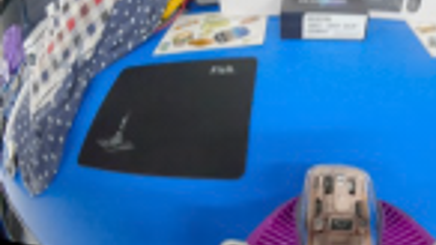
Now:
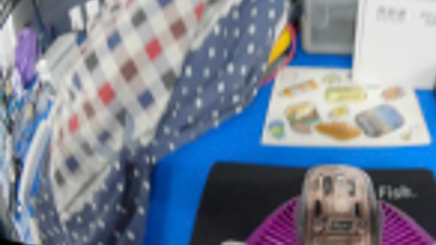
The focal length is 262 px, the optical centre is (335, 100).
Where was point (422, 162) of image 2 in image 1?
[251, 54]
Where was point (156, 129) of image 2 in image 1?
[95, 50]
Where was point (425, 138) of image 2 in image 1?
[260, 40]
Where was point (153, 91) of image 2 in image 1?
[95, 24]
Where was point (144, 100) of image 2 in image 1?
[90, 29]
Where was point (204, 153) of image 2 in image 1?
[120, 66]
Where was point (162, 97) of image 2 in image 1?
[100, 27]
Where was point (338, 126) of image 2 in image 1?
[201, 40]
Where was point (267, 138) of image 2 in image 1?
[157, 51]
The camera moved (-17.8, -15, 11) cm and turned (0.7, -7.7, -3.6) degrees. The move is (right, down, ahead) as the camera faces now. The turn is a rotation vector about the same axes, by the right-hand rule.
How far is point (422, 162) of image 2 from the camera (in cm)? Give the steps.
Match in image 1: (251, 54)
Lens distortion: too large to triangulate
Depth ~ 30.0 cm
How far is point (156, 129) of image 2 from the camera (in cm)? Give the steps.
Match in image 1: (95, 50)
Lens distortion: too large to triangulate
Depth ~ 25.4 cm
